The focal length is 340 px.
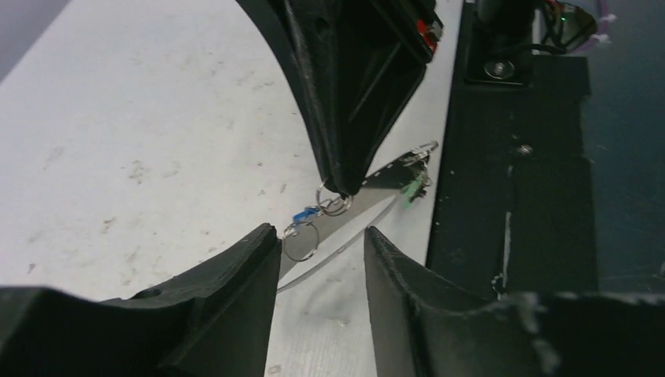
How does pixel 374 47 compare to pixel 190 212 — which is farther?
pixel 190 212

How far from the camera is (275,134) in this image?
40.2cm

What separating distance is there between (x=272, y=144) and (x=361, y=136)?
9.46 inches

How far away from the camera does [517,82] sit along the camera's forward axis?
370mm

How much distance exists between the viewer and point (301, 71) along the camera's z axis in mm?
164

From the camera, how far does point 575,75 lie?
36.6 cm

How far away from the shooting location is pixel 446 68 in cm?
40.3

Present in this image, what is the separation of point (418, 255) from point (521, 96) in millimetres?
212

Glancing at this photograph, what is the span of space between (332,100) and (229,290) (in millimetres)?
104

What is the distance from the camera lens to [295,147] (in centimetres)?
38.9

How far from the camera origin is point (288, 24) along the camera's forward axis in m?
0.158

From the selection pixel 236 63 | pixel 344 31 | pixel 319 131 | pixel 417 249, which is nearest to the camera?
pixel 344 31

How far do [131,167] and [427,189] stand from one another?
13.98 inches

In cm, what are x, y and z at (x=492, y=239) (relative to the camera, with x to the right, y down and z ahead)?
(14.6, 4.2, 30.5)

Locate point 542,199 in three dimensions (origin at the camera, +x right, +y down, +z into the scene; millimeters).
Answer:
(197, 6, 313)

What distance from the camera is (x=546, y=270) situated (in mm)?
285

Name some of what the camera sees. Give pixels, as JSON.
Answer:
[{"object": "green key", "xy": [412, 189]}, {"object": "small split ring", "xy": [302, 241]}]

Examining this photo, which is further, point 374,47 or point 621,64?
point 621,64
